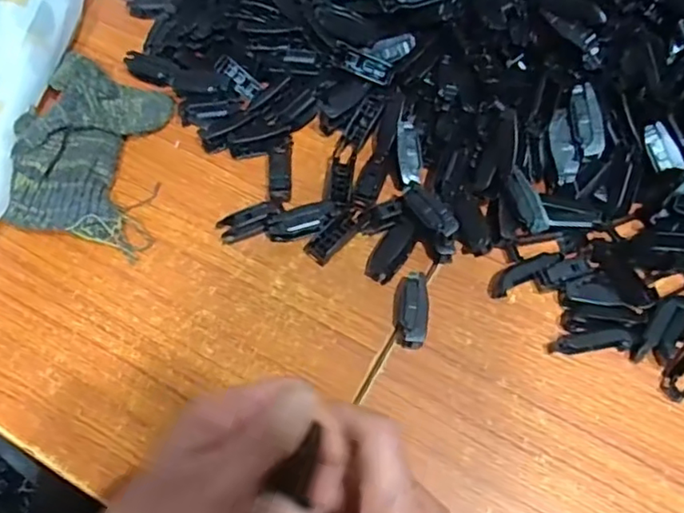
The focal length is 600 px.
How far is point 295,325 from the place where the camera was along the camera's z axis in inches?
15.69

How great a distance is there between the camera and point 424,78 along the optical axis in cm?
45.3

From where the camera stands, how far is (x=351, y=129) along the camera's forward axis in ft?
1.49

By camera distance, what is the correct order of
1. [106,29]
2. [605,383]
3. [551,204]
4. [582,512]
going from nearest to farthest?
[582,512] < [605,383] < [551,204] < [106,29]

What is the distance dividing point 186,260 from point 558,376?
0.856 ft

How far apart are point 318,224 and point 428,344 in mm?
111

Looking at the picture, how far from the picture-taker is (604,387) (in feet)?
1.26

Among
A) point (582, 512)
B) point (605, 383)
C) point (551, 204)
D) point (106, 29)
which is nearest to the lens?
point (582, 512)

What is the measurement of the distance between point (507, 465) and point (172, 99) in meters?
0.36

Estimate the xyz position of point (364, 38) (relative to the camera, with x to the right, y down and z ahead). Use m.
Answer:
(0.017, -0.163, 0.451)

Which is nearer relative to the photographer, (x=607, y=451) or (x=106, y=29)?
(x=607, y=451)

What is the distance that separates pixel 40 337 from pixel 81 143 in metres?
0.14

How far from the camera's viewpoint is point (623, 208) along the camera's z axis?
0.42 meters

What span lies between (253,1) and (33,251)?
251mm

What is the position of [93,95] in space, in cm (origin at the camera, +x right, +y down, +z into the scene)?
(-18.4, -11.9, 44.4)

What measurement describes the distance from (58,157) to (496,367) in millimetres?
338

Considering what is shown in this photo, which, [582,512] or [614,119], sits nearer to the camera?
[582,512]

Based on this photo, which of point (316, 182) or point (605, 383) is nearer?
point (605, 383)

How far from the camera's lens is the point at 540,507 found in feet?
1.15

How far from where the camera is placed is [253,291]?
41.1 centimetres

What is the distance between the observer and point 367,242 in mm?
428

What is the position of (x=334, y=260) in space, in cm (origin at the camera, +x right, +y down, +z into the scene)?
(-0.5, 0.3, 42.0)

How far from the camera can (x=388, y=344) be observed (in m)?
0.39
